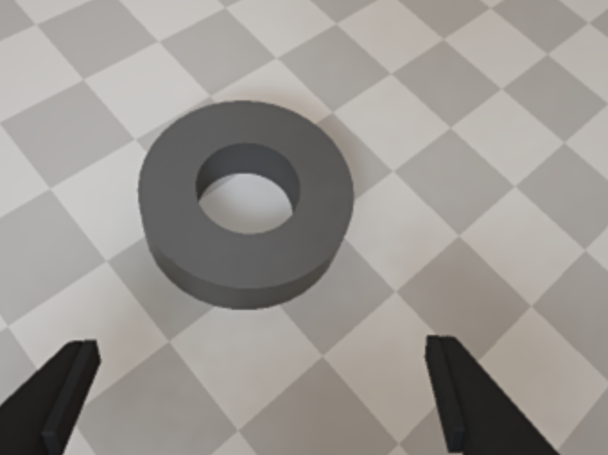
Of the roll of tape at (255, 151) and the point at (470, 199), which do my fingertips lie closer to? It's the roll of tape.
